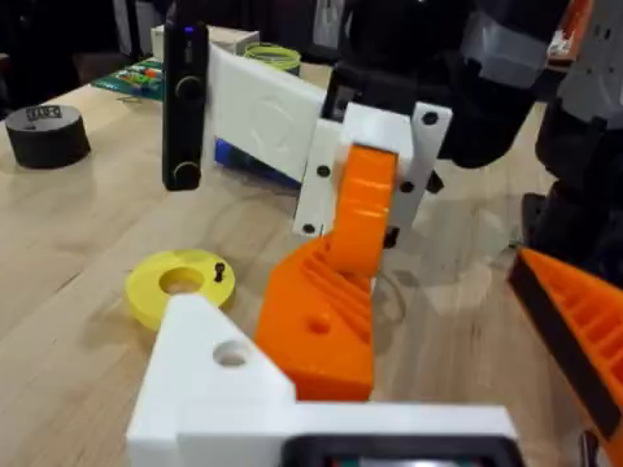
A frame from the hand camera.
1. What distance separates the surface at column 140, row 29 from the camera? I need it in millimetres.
2190mm.
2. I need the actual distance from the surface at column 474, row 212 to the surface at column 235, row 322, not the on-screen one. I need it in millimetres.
319mm.
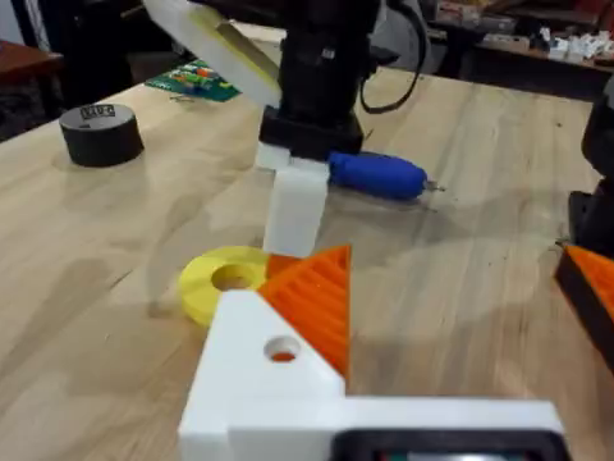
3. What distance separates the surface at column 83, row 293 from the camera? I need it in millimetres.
406mm.
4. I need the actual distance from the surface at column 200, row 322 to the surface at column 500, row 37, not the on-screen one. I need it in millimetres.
1640mm.
